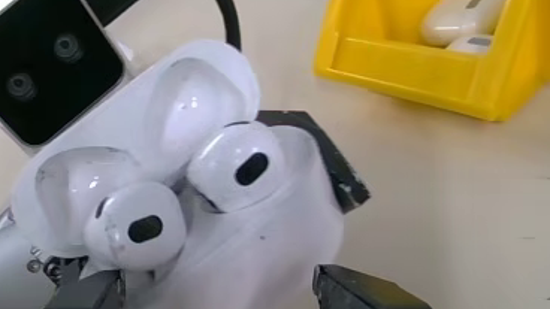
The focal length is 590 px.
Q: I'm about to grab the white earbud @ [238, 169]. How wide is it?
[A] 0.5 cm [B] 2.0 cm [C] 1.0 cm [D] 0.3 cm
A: [B] 2.0 cm
